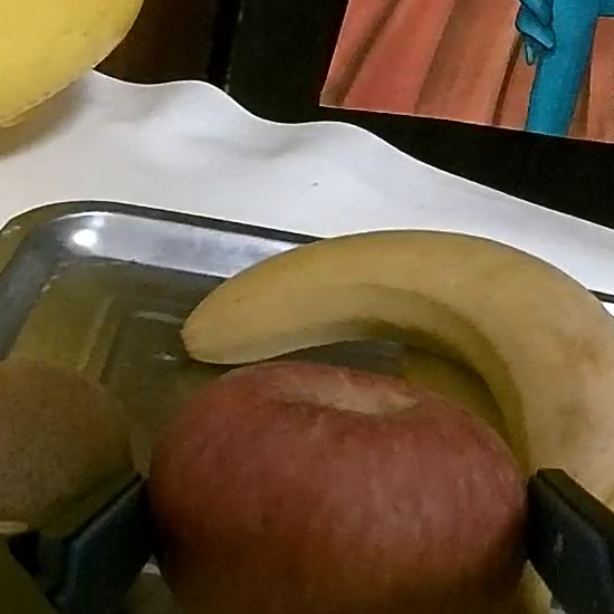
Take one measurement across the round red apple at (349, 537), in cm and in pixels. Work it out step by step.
Real span ≈ 6.3 cm
Endpoints: (151, 499), (520, 571)
Span in pixels = √((520 − 151)² + (571 − 499)²) = 376 px
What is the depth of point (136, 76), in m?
0.54
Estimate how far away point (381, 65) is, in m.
0.79
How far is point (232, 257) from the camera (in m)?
0.32
